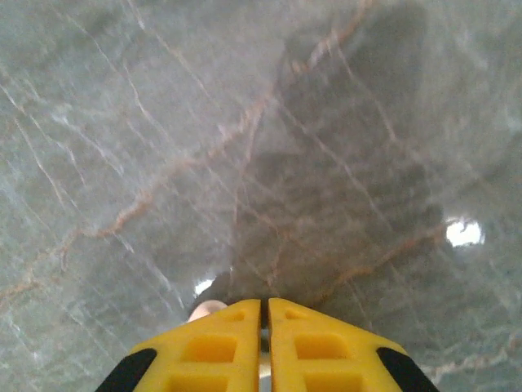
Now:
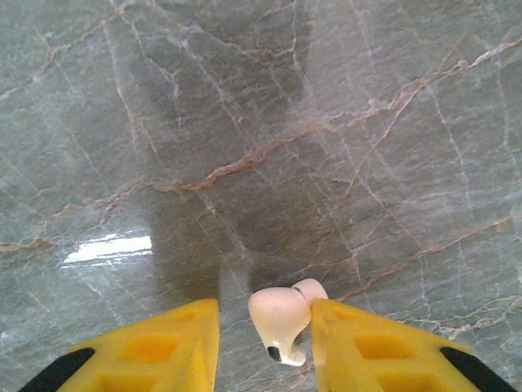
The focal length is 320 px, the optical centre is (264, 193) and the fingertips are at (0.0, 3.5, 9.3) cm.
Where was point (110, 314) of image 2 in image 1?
[92, 340]
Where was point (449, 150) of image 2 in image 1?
[326, 160]
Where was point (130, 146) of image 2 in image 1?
[60, 204]
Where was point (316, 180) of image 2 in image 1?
[202, 212]
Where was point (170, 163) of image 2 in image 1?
[87, 213]
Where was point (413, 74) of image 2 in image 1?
[250, 92]
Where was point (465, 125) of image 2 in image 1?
[331, 127]
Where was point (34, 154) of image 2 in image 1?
[10, 219]
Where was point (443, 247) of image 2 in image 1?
[370, 268]
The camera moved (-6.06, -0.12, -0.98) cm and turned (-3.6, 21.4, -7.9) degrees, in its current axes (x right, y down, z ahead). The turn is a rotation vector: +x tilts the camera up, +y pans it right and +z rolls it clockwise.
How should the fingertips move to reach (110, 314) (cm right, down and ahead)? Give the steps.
Match in image 1: (92, 340)
Lens distortion: small
With the camera's turn undone = (92, 340) rotated by (3.6, -21.4, 7.9) degrees = (-130, 322)
Shift in x = -130 - 110 = -240 px
Pixels from centre = -130 - 264 = -394 px
Depth = (focal length × move right - pixels from centre × move ahead) / shift = (320 × (-6.06) - (-394) × (-0.98)) / (-240) = (-1939.2 - 386.12) / (-240) = -2325.32 / (-240) = 9.7 cm
Right of the camera = (x - centre x) × depth / focal length = (110 - 264) × 9.7 / 320 = -4.7 cm
Down from the camera = (y - centre y) × depth / focal length = (314 - 193) × 9.7 / 320 = 3.7 cm
From the fingertips = (right, down, depth) - fingertips = (-4.7, 3.7, 9.7) - (0.0, 3.5, 9.3) = (-4.7, 0.2, 0.4) cm
Between the fingers? maybe
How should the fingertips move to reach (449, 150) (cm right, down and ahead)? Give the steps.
Match in image 1: (326, 160)
Lens distortion: small
With the camera's turn undone = (326, 160) rotated by (3.6, -21.4, 7.9) degrees = (211, 140)
Shift in x = 211 - 449 = -238 px
Pixels from centre = 211 - 264 = -53 px
Depth = (focal length × move right - pixels from centre × move ahead) / shift = (320 × (-6.06) - (-53) × (-0.98)) / (-238) = (-1939.2 - 51.94) / (-238) = -1991.14 / (-238) = 8.4 cm
Right of the camera = (x - centre x) × depth / focal length = (449 - 264) × 8.4 / 320 = 4.9 cm
Down from the camera = (y - centre y) × depth / focal length = (150 - 193) × 8.4 / 320 = -1.1 cm
From the fingertips = (right, down, depth) - fingertips = (4.9, -1.1, 8.4) - (0.0, 3.5, 9.3) = (4.9, -4.6, -0.9) cm
Between the fingers? no
